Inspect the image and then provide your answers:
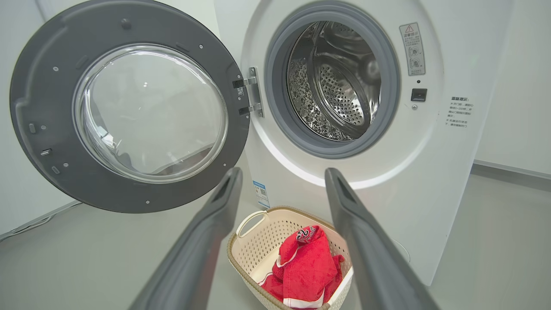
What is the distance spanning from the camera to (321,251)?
50.8cm

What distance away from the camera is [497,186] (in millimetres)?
755

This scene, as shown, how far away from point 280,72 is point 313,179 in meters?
0.288

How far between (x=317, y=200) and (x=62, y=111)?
57.0 cm

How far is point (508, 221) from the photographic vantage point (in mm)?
619

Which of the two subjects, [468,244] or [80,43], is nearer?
[80,43]

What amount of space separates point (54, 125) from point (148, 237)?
57.1 centimetres

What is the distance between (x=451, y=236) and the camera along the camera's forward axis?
61.4cm

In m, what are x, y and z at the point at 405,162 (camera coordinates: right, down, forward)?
(0.250, -0.017, 0.401)

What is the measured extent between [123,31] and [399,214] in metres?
0.641

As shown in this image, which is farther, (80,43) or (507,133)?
(507,133)

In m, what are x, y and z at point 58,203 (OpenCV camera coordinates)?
(-0.987, 0.143, 0.919)

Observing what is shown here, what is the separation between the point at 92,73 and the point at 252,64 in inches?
12.98

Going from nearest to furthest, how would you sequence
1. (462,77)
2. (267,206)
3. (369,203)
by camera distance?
(462,77)
(369,203)
(267,206)

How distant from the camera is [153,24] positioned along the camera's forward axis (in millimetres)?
385

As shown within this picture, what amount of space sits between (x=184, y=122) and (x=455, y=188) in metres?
0.533

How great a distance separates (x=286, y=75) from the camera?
52.3cm

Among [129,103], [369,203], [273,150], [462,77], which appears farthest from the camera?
[273,150]

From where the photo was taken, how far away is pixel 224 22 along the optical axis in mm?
503

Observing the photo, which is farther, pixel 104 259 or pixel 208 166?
pixel 104 259

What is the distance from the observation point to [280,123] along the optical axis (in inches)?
22.51

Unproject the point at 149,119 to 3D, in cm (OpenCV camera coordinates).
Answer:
(-24.9, -10.3, 41.2)

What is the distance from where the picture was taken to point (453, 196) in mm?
367
